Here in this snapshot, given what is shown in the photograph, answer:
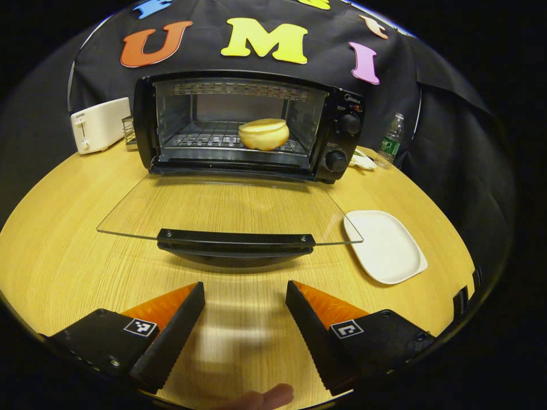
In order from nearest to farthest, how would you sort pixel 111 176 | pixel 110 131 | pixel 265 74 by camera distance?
pixel 265 74
pixel 111 176
pixel 110 131

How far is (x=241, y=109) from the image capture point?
39.8 cm

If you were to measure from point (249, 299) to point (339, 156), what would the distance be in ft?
0.872

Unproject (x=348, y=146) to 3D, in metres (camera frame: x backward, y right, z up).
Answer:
(-0.277, 0.130, 0.112)

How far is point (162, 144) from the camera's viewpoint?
0.839 feet

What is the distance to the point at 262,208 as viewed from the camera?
259mm

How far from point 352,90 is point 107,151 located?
3.250 feet

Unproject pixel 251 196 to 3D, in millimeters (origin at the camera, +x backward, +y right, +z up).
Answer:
(-278, -33, 15)

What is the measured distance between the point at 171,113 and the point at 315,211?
325mm

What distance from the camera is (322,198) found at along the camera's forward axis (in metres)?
0.307

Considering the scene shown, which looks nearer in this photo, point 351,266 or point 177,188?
point 351,266

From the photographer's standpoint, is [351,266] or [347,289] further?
[351,266]

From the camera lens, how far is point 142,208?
0.212 m

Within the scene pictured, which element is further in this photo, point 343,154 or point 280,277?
point 343,154

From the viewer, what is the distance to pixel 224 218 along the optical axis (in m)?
0.228

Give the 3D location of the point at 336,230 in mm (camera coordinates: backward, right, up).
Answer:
(-247, 91, -40)

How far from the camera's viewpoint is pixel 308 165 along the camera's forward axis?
31.1 centimetres

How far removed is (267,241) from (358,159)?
0.447 metres

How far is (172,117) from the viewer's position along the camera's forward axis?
0.879 ft

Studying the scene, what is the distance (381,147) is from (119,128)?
854 mm

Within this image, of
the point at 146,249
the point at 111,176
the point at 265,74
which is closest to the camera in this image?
the point at 146,249

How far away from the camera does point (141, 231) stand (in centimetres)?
18.1

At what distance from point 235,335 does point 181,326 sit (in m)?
0.064
